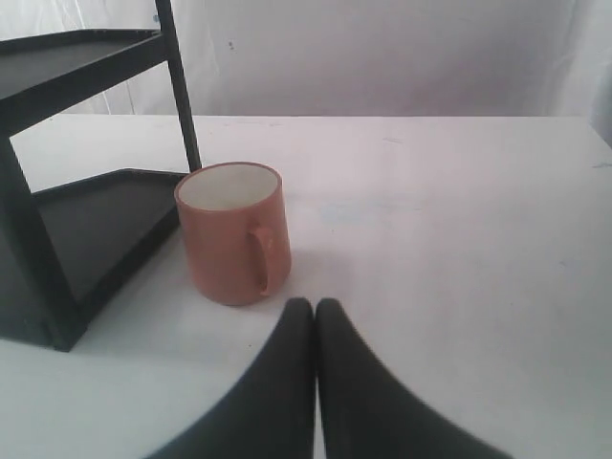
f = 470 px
From the viewpoint of this photo, the pink mug at [232, 232] is 33.1 centimeters away.
From the viewpoint of this photo, pixel [499, 174] is 59.2 centimeters away.
From the viewpoint of this photo, pixel [178, 415] is 29.1 centimeters away.
From the viewpoint of this photo, pixel [52, 435] is 27.8 centimeters away.
From the viewpoint of this photo, pixel [564, 113] is 75.1 centimeters away.
